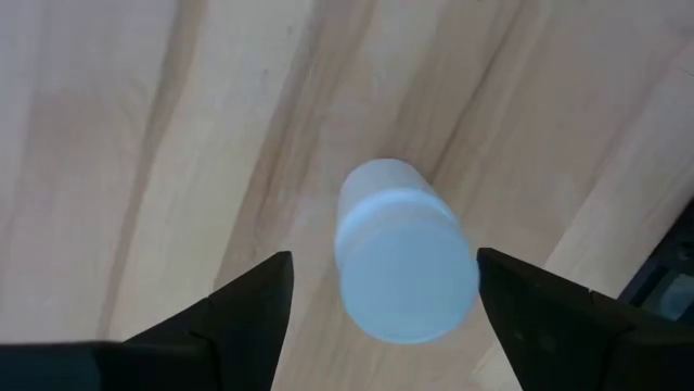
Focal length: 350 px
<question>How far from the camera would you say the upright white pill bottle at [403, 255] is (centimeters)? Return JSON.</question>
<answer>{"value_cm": 8.7}</answer>
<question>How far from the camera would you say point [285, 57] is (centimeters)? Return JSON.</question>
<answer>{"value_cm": 13.7}</answer>
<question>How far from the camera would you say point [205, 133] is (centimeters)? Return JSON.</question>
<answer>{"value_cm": 14.6}</answer>
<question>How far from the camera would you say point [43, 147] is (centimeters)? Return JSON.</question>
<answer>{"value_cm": 14.8}</answer>
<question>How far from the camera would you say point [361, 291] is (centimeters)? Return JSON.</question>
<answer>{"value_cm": 9.0}</answer>
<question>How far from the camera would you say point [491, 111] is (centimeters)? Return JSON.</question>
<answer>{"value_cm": 14.3}</answer>
